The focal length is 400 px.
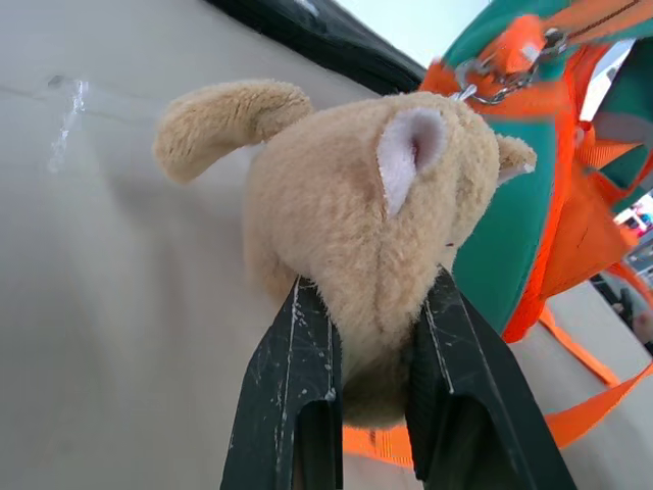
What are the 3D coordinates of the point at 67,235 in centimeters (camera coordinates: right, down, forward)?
(-9.8, -0.4, 15.1)

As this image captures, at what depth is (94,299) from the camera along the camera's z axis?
0.460 ft

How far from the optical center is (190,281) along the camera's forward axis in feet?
0.56

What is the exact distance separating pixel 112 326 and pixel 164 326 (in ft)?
0.06

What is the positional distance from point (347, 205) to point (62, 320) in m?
0.11

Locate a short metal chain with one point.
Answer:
(497, 99)

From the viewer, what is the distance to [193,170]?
0.466 feet

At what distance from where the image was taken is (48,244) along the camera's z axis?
14.3cm

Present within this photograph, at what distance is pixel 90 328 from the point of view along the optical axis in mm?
133

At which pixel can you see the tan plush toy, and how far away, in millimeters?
(358, 214), 68 millimeters

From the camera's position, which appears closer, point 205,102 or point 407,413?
point 407,413

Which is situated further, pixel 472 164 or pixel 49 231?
pixel 49 231

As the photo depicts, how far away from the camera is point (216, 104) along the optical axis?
0.419 ft

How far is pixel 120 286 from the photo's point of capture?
150 millimetres

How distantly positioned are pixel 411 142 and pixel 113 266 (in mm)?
131

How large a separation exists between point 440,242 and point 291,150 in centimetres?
3.8

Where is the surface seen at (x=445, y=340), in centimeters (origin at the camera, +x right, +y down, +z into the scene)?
(1.9, 1.5, 6.3)

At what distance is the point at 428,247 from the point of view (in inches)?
2.72

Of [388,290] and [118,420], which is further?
[118,420]
